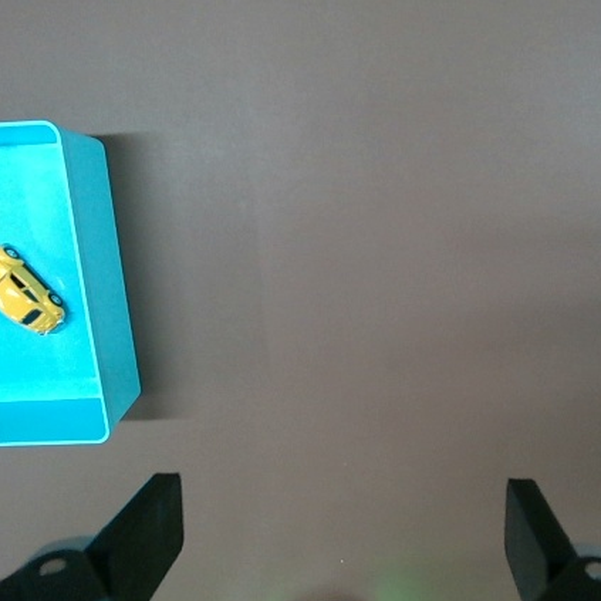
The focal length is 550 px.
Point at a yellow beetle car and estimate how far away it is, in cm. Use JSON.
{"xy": [16, 289], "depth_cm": 60.0}
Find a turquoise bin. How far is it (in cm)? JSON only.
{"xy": [23, 185], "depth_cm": 60.9}
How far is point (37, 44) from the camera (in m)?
0.577
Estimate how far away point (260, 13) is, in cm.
56.9
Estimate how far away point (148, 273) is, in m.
0.630
